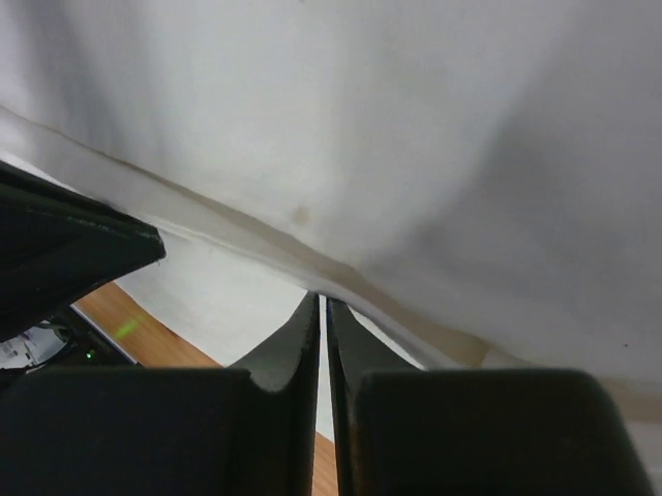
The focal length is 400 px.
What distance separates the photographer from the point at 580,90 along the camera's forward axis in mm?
75

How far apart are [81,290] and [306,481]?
0.137 m

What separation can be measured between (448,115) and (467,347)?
67 millimetres

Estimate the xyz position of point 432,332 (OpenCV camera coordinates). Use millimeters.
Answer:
(33, 27, 123)

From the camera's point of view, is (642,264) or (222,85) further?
(222,85)

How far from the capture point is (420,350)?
126 mm

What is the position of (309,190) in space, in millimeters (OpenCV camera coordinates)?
(-5, -18, 129)

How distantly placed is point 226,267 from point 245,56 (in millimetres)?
97

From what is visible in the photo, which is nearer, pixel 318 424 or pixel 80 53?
pixel 80 53

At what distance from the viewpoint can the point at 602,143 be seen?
0.077 m

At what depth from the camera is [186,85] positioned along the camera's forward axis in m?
0.138

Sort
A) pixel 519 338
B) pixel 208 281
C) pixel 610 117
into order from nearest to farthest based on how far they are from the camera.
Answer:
1. pixel 610 117
2. pixel 519 338
3. pixel 208 281

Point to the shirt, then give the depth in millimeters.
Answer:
(414, 134), 99 millimeters

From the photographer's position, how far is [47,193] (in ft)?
0.531

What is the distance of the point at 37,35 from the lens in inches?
6.90

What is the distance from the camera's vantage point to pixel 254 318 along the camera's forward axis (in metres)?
0.193

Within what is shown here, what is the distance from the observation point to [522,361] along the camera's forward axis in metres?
0.111
